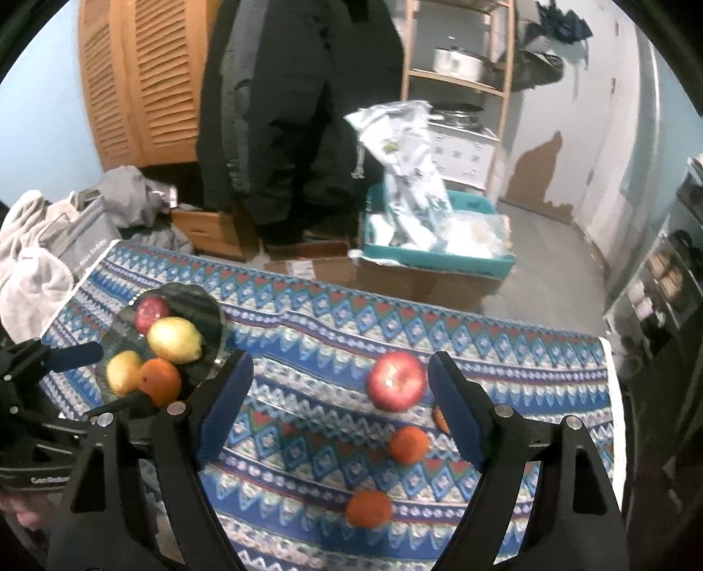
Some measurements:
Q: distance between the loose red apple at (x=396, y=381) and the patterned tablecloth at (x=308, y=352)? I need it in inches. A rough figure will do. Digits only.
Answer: 5
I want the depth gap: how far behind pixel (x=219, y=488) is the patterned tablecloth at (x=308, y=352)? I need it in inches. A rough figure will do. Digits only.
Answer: 5
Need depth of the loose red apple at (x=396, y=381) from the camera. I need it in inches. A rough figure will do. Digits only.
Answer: 11
